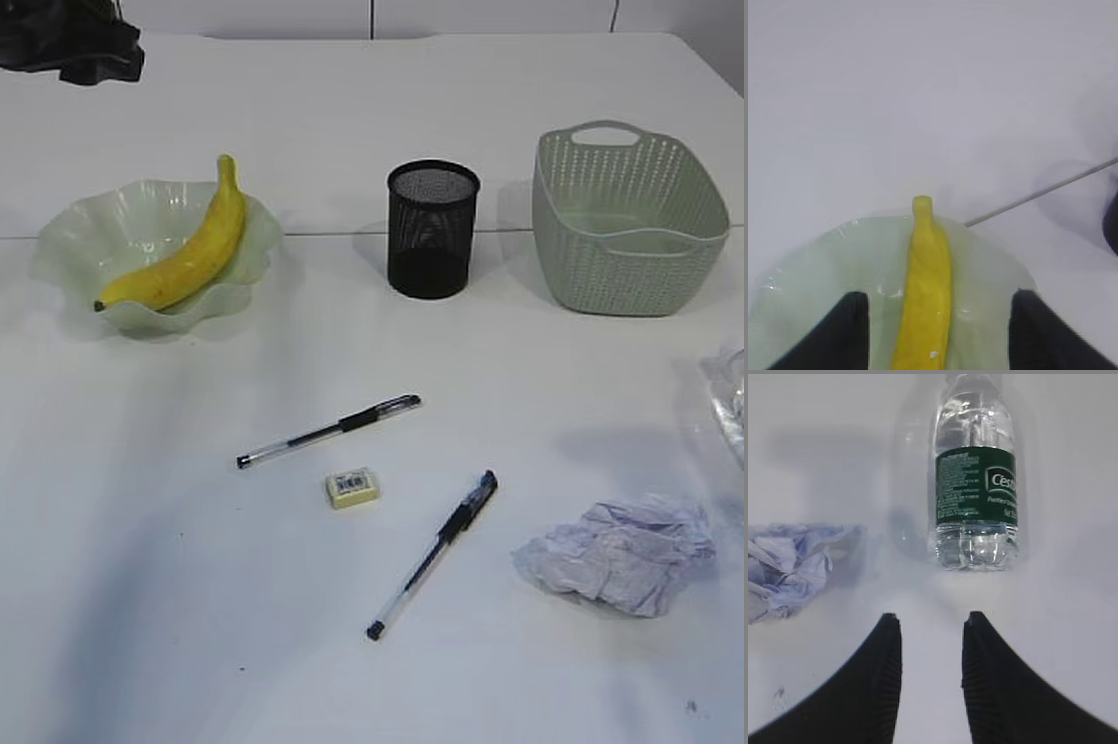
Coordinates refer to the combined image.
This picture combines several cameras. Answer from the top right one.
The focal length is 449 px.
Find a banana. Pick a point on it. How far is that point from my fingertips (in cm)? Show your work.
Where the fingertips would meet: at (938, 323), depth: about 12.0 cm
Banana: at (926, 320), depth: about 32.0 cm
Ahead = object depth - fingertip depth = 32.0 - 12.0 = 20.0 cm
Right of the fingertips: about -0.5 cm
Down from the fingertips: about 5.1 cm
Distance = sqrt(ahead^2 + right^2 + down^2) = sqrt(20.0^2 + (-0.5)^2 + 5.1^2) = 20.6 cm
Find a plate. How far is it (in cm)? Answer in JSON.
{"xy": [812, 312], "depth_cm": 35.0}
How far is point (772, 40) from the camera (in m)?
0.587
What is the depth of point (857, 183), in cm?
44.8
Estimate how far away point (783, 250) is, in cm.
40.6
